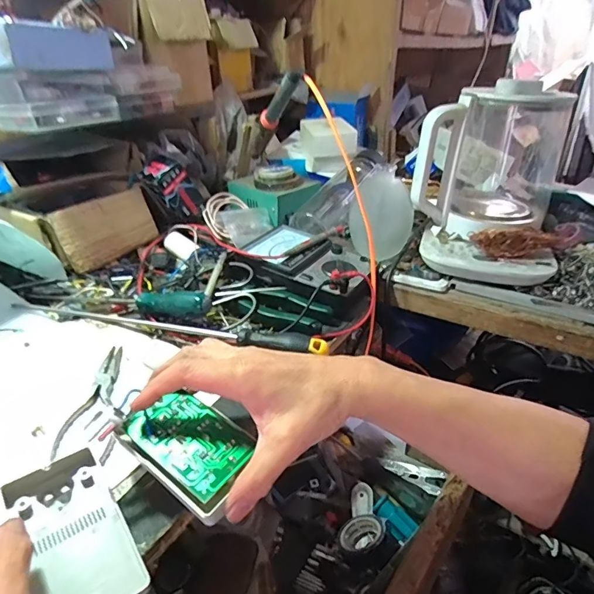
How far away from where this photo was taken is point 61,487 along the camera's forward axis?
0.341 m

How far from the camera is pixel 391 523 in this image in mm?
482

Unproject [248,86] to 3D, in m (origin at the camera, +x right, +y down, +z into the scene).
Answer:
(-0.100, -0.433, 0.907)

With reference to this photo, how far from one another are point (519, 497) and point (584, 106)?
2.031 metres

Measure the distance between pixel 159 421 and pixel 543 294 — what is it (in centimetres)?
46.2

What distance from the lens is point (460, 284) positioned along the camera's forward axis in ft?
1.855

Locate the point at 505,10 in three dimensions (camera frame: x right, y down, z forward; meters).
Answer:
(0.688, -0.947, 1.453)

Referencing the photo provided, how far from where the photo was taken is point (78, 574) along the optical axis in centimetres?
29.1

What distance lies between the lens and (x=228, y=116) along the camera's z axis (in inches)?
32.18

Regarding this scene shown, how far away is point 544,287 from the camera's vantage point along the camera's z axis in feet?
1.781

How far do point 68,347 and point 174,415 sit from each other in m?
0.216

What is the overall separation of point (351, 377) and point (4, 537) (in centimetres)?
23.9

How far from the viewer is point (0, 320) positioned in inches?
20.37

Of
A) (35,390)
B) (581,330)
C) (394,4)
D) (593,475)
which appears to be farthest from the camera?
(394,4)

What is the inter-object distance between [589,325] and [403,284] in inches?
8.44

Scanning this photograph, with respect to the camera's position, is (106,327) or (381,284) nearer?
(106,327)

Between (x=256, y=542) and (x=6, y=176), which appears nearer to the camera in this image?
(x=256, y=542)

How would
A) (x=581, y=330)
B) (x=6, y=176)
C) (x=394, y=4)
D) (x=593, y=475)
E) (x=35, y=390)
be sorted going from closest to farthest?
(x=593, y=475)
(x=35, y=390)
(x=581, y=330)
(x=6, y=176)
(x=394, y=4)

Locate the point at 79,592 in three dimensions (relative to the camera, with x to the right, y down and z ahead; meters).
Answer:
(-0.140, 0.190, 0.283)

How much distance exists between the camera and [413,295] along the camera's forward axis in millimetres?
584

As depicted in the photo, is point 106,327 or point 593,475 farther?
point 106,327

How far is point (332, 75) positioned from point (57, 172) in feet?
2.127

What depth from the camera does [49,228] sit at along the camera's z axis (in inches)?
22.24
